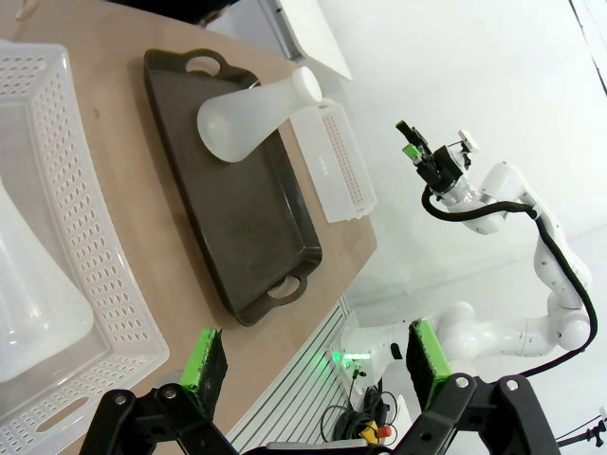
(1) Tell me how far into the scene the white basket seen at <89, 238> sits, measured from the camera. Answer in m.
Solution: The depth is 0.249 m.
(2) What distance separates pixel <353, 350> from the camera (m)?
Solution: 0.994 m or so.
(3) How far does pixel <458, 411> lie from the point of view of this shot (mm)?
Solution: Approximately 83 mm.
